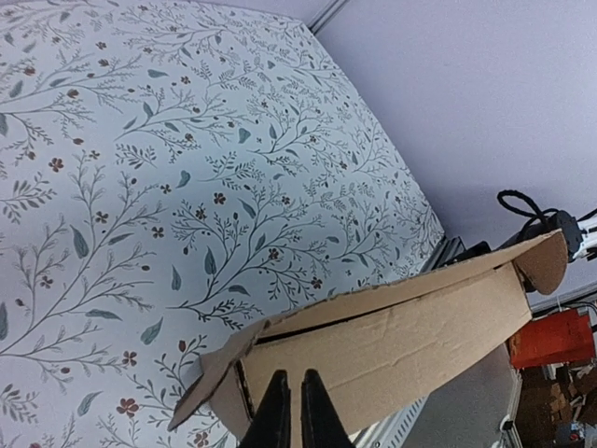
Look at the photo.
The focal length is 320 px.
### Could you work out how far sideways the hand has to go to line up with the flower-patterned table cover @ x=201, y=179?
(A) right by 11.6 centimeters (B) left by 11.6 centimeters
(B)

### Determine the axial distance between the fingertips and the flower-patterned table cover.
(A) 30.0 centimeters (B) 59.9 centimeters
(A)

### Current distance from fingertips to the box @ x=384, y=344?
(A) 42.0 centimeters (B) 19.2 centimeters (C) 8.7 centimeters
(C)

